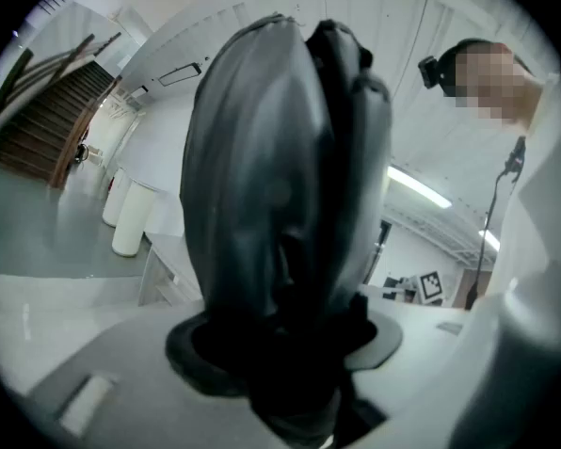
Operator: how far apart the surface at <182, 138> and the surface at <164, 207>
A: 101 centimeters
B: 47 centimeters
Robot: A
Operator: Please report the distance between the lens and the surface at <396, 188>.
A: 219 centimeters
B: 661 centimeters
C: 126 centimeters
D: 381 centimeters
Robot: A
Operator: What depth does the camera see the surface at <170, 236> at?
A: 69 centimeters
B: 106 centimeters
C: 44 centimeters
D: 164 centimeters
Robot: B
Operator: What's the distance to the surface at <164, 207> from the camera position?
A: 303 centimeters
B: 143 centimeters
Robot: B
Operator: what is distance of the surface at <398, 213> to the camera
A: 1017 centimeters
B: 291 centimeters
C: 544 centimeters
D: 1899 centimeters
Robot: B
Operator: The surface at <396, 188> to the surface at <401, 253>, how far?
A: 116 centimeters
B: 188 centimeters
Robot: B
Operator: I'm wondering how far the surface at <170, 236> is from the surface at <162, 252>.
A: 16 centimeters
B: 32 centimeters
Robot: B
